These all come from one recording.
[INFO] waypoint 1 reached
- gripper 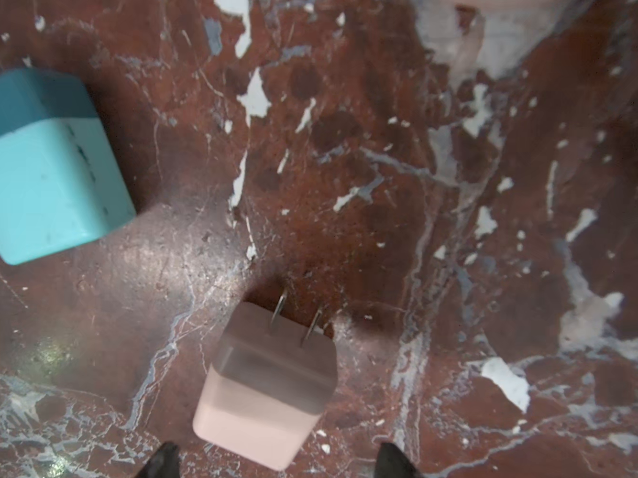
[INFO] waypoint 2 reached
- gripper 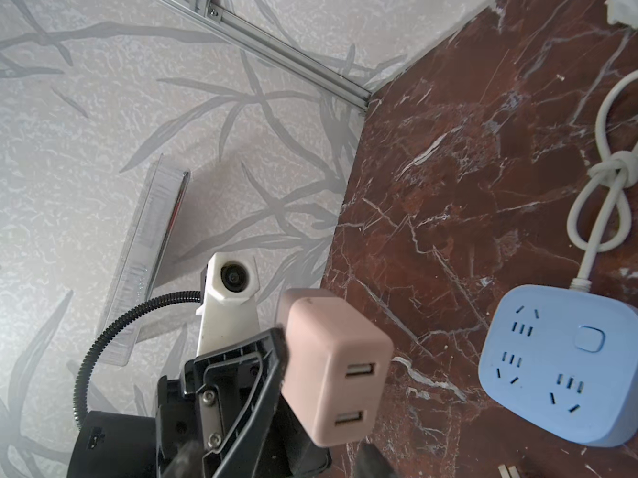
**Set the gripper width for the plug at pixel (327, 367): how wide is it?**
roughly 1.5 in

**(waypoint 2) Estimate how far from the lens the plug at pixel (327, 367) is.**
Looks like 4.0 in.

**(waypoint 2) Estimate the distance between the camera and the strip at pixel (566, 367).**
Roughly 9.1 in.

